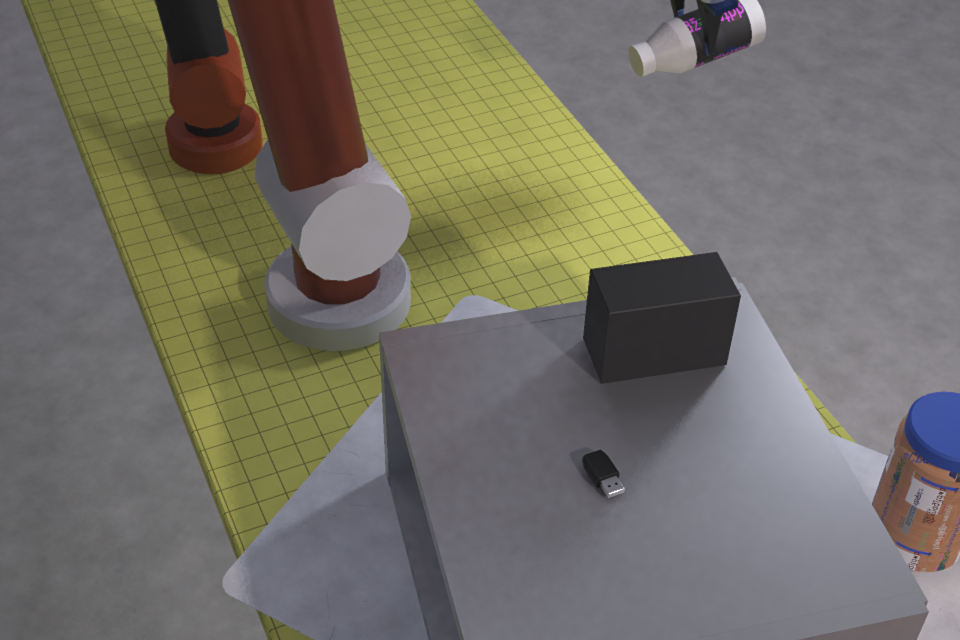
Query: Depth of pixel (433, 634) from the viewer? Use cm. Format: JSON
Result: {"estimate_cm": 97}
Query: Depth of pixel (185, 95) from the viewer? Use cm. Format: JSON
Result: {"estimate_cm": 132}
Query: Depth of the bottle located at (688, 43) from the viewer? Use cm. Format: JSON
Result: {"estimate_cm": 121}
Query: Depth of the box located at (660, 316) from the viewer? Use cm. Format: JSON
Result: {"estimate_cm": 92}
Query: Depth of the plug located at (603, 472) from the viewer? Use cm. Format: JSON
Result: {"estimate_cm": 88}
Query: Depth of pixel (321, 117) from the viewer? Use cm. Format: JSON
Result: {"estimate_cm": 105}
